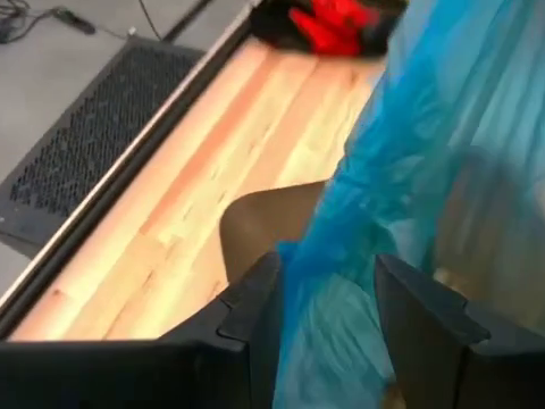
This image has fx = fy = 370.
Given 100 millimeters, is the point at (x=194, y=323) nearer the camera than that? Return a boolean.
true
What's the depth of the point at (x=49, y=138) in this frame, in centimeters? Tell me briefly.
The point at (x=49, y=138) is at a depth of 84.1 centimeters.
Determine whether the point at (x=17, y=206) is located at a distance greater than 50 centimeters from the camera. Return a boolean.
true
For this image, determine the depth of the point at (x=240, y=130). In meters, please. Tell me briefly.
The z-distance from the camera to the point at (x=240, y=130) is 0.562 meters.
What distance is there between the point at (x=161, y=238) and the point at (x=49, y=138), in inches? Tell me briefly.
Between the point at (x=161, y=238) and the point at (x=49, y=138), the distance is 21.0 inches.
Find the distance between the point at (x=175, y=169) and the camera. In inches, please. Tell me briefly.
The estimated depth of the point at (x=175, y=169) from the camera is 21.0 inches.
